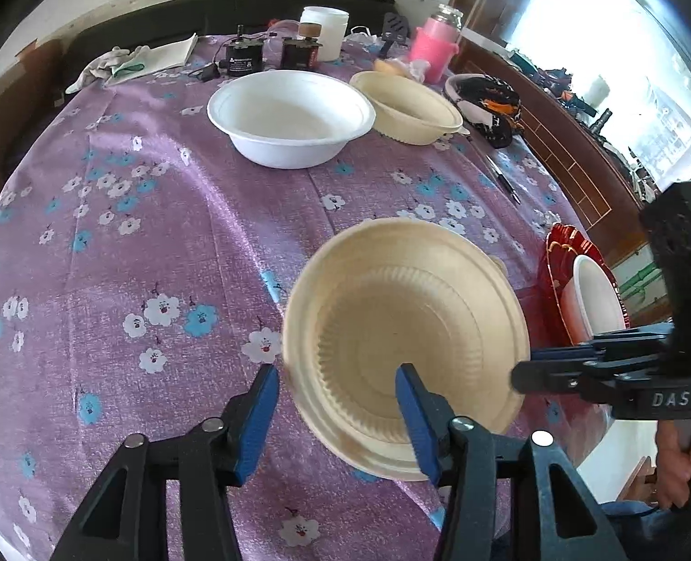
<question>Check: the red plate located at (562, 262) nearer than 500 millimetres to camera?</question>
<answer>yes</answer>
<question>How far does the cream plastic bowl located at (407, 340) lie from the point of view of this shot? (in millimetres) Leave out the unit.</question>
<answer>169</answer>
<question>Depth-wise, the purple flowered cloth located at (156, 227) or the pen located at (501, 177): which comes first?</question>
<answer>purple flowered cloth</answer>
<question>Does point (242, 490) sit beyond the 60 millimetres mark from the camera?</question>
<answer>yes</answer>
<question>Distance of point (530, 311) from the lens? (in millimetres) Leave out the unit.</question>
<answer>230</answer>
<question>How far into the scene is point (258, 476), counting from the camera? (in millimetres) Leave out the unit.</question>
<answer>123</answer>
